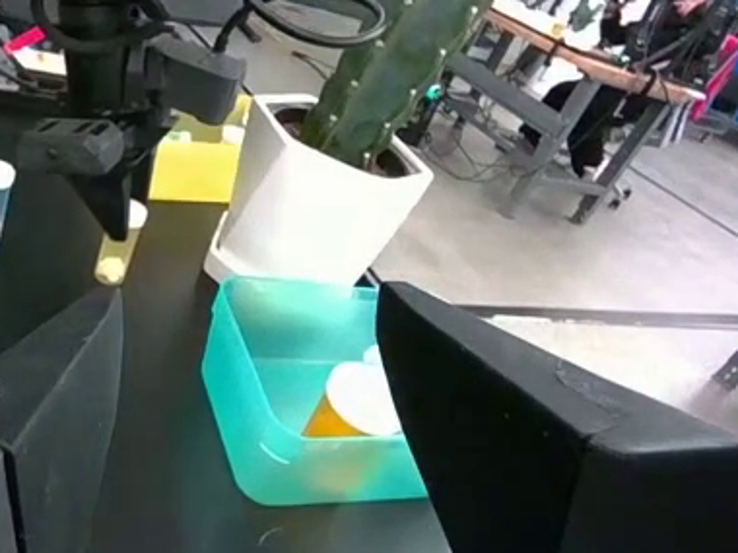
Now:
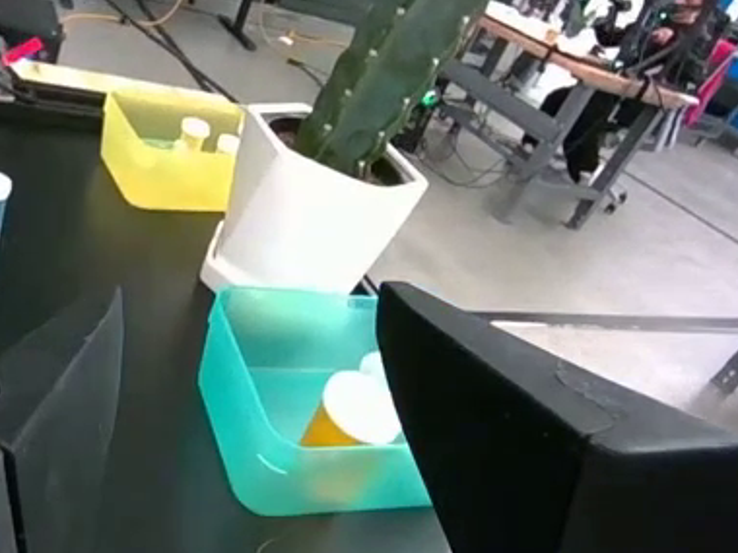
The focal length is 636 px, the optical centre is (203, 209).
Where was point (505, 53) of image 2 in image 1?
[511, 46]
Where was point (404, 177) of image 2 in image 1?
[410, 169]
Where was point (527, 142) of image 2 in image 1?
[531, 136]
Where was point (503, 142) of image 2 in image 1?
[507, 136]
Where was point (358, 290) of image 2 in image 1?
[362, 281]
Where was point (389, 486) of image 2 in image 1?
[390, 477]
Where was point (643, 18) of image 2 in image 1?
[651, 12]
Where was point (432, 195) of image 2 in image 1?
[436, 187]
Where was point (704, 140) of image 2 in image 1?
[709, 136]
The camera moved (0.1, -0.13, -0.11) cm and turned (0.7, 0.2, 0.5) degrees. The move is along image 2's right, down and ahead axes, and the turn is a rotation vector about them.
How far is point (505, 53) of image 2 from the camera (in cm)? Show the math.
Match in image 1: (511, 46)
Lens distortion: small
Without the rotation = (511, 46) rotated by (-0.7, -0.2, -0.5) degrees = (506, 52)
Parallax in x = 506 − 505 = 1 px, too small to triangulate
Depth ≈ 351.4 cm
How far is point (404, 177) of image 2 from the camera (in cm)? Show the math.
Match in image 1: (410, 169)
Lens distortion: small
Without the rotation = (410, 169) rotated by (-0.7, -0.2, -0.5) degrees = (407, 175)
Parallax in x = 407 − 404 = 3 px, too small to triangulate
Depth ≈ 45.8 cm
